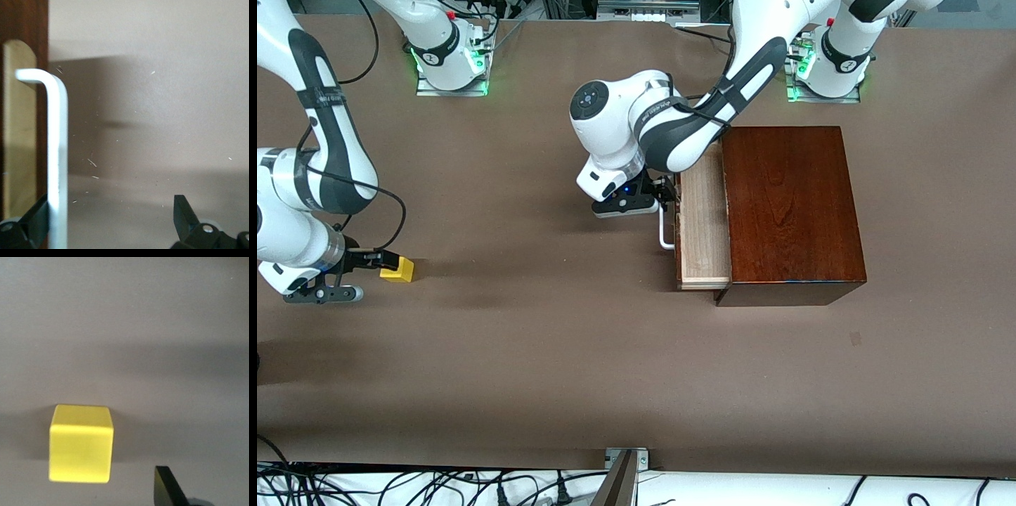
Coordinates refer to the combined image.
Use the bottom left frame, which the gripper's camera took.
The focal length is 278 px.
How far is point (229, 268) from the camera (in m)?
0.243
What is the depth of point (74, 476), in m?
0.230
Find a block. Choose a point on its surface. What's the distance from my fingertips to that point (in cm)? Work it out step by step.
Where the fingertips would meet: at (75, 472), depth: about 16.4 cm
Block: at (79, 443), depth: about 22.4 cm
Ahead = object depth - fingertip depth = 22.4 - 16.4 = 6.0 cm
Right of the fingertips: about -0.1 cm
Down from the fingertips: about -0.2 cm
Total distance = sqrt(ahead^2 + right^2 + down^2) = sqrt(6.0^2 + (-0.1)^2 + (-0.2)^2) = 6.0 cm
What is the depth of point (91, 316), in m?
0.248
